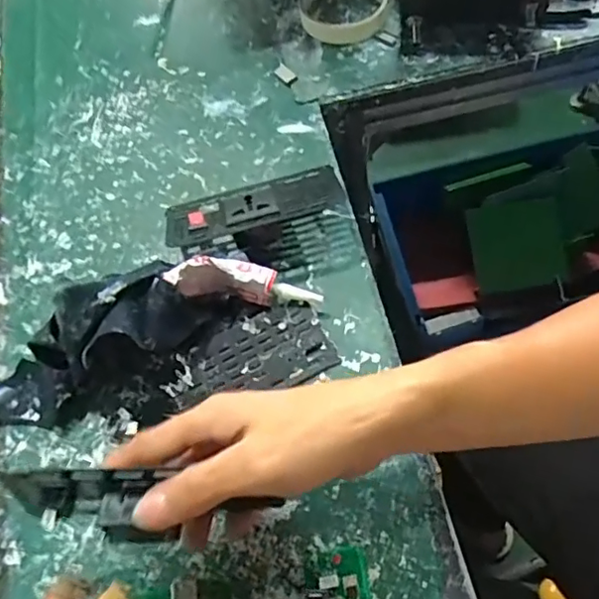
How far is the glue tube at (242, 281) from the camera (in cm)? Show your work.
Edges: (160, 278), (321, 295)
Physical size ≈ 11.3 cm
Size in the image = √((321 − 160)² + (295 − 278)²) = 162 px
Focal length ≈ 570 px
Distance from the camera = focal length × physical size ÷ size in the image = 570 × 11.3 ÷ 162 = 39.8 cm
